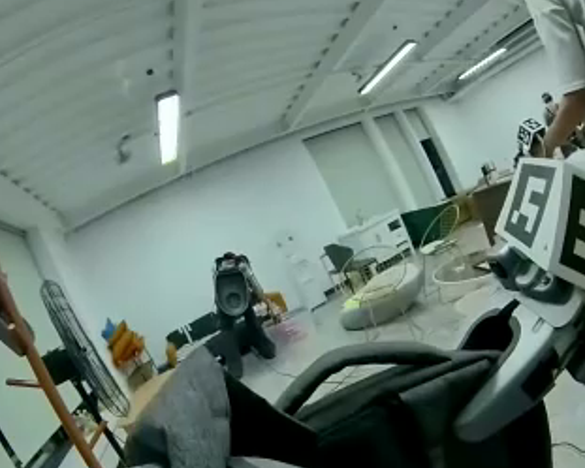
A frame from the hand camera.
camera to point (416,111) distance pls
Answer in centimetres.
658 cm
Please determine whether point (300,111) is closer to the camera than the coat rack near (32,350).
No
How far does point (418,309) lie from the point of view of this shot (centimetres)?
257 cm
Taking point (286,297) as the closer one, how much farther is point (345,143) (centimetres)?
131 cm
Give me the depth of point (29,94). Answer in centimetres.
155 cm
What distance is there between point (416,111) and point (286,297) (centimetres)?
523 cm
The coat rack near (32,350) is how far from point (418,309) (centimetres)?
279 cm
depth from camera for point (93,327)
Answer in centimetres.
256 cm
